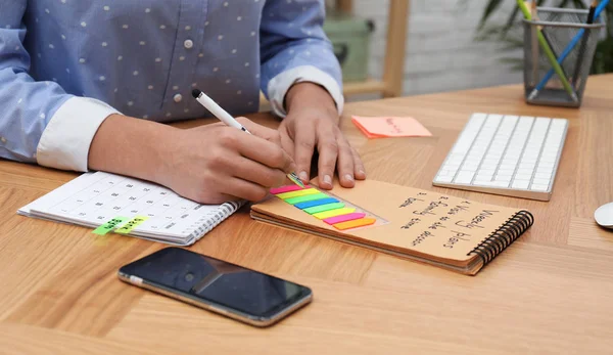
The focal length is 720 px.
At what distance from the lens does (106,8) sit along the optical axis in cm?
96

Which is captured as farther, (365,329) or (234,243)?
(234,243)

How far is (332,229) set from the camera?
71 centimetres

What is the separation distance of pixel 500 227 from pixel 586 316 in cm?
15

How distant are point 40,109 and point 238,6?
1.16 feet

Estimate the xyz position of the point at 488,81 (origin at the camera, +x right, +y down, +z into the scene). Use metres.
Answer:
(0.78, -0.41, 3.10)

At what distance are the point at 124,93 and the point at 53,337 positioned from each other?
0.59 metres

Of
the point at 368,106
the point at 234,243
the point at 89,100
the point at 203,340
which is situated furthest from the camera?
the point at 368,106

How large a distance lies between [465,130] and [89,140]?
559mm

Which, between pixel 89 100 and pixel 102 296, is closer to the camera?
pixel 102 296

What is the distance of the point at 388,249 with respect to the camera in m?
0.68

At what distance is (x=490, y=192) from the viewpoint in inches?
33.5

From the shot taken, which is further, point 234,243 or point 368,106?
point 368,106

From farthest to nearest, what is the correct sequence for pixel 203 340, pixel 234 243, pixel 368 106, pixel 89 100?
pixel 368 106
pixel 89 100
pixel 234 243
pixel 203 340

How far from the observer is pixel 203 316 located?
1.84ft

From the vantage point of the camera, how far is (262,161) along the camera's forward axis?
754mm

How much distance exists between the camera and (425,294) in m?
0.61

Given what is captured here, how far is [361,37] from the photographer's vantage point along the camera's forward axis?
2443 millimetres

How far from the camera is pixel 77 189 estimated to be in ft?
2.59

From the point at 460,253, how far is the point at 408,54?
240 cm

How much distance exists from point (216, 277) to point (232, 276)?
0.01 meters

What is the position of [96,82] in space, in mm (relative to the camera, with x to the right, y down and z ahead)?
(-296, -134, 1021)

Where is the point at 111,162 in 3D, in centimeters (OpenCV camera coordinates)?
(-22, -2, 83)
